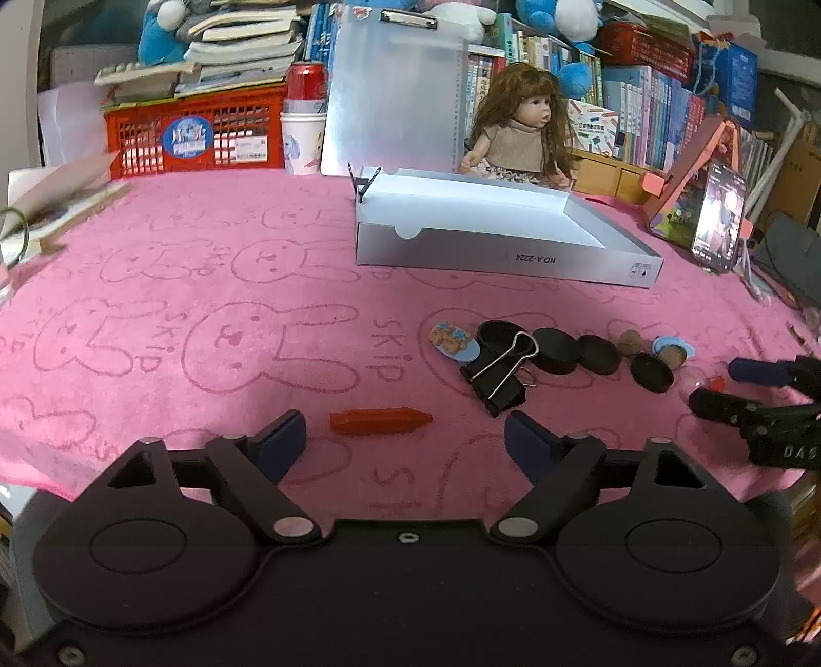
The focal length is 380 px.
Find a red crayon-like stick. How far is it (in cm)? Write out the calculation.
Pixel: (380, 421)
Endpoints: (329, 423), (433, 419)
Size in pixels = sqrt((433 - 329)**2 + (423 - 419)**2) = 104 px
Physical size ~ 4.7 cm
Distance from the camera = focal length * physical size / size in pixels = 380 * 4.7 / 104 = 17.2 cm
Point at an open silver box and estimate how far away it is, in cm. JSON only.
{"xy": [506, 239], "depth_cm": 29.8}
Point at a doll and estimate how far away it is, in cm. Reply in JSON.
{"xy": [519, 131], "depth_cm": 54.4}
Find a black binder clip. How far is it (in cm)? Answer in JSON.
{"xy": [495, 377], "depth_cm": 19.4}
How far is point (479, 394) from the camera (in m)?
0.19
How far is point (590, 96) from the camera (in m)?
0.62
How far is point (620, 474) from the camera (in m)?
0.08
